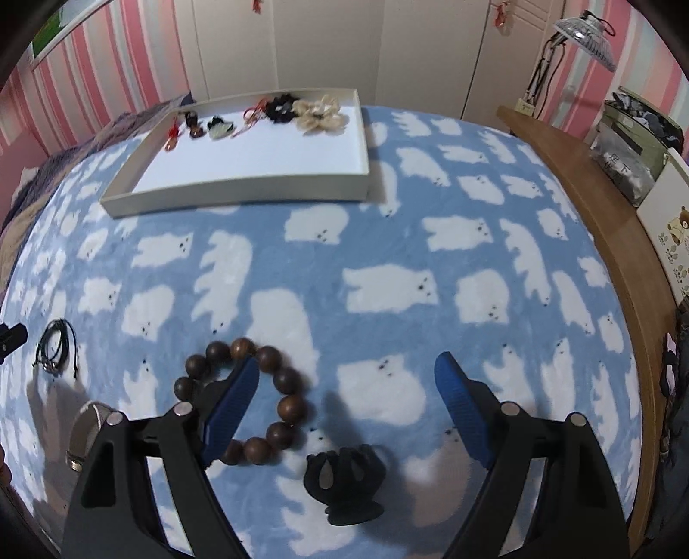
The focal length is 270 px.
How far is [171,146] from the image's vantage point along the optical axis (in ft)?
1.00

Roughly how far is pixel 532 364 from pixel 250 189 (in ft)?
1.00

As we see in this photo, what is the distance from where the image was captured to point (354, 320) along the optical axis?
197 mm

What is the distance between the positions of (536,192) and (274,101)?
419 millimetres

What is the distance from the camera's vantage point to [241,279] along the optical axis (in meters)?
0.21

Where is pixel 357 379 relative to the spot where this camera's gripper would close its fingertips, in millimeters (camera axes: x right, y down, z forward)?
(7, 31, 46)

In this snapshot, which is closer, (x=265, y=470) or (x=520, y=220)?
(x=265, y=470)

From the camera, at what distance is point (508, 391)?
169mm

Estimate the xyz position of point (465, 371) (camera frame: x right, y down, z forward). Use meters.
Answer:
(0.091, 0.067, 0.178)

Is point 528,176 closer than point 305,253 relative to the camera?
No

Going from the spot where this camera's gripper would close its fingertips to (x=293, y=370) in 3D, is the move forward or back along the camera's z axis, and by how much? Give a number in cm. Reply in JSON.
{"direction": "forward", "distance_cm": 3.6}

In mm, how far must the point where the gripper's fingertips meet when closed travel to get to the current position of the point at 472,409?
69

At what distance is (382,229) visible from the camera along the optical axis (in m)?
0.24

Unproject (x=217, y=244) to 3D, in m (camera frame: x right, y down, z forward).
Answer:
(-0.119, -0.036, 0.225)

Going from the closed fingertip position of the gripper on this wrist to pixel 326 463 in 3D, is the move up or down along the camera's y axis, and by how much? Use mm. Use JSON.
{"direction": "down", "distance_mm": 69}

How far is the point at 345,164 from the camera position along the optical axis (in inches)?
11.28

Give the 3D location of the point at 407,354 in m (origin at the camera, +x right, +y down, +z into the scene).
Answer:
(0.045, 0.053, 0.185)

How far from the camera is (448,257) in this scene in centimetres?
22.7

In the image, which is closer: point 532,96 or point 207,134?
point 207,134

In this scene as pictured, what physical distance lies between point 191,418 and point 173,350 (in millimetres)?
138

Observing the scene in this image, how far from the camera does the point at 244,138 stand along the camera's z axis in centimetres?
31.1

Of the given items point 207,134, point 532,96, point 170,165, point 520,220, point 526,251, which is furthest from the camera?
point 532,96

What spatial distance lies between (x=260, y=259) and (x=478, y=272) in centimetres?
19.5

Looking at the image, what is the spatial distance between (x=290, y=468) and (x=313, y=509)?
3.5 centimetres

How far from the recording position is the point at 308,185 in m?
0.23

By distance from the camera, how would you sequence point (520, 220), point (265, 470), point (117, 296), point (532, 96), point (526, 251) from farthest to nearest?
point (532, 96) > point (520, 220) > point (526, 251) > point (117, 296) > point (265, 470)

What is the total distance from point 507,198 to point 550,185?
13.7 cm
